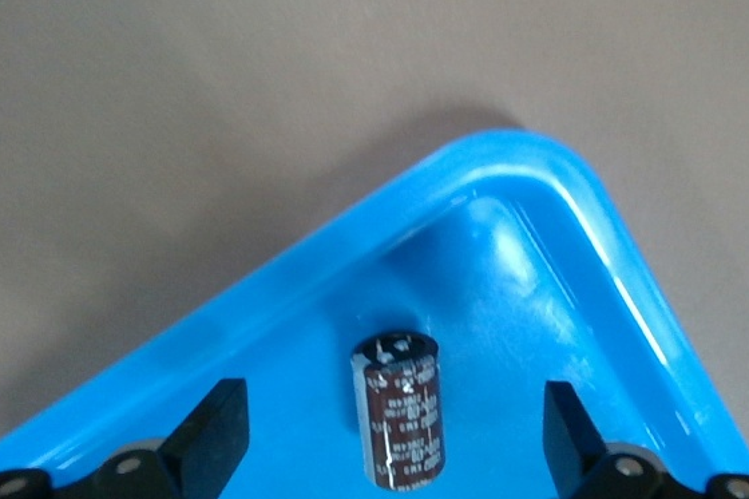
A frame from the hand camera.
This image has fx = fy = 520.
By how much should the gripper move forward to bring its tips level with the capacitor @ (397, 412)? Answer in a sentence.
The approach-axis offset between the TCP and the capacitor @ (397, 412) is 5 millimeters.
